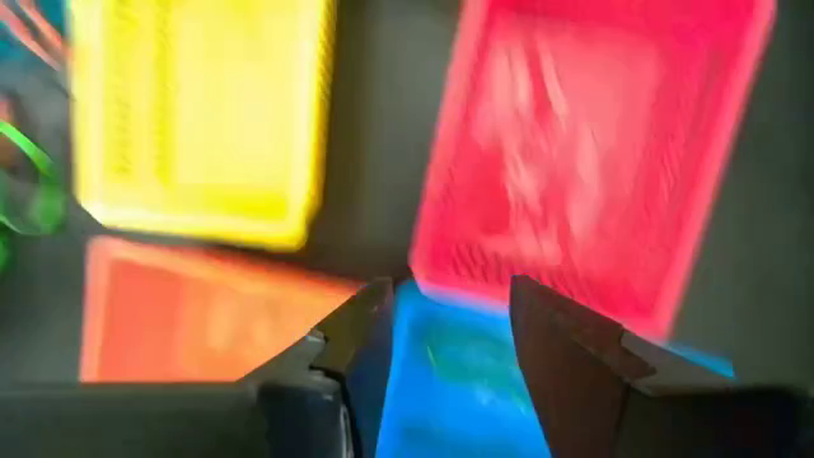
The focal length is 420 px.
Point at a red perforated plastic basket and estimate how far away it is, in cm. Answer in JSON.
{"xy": [598, 84], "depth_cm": 22.1}
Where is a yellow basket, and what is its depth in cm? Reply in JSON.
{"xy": [201, 71], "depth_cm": 24.8}
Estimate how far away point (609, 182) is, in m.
0.23
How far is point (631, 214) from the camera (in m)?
0.21
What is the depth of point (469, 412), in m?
0.25
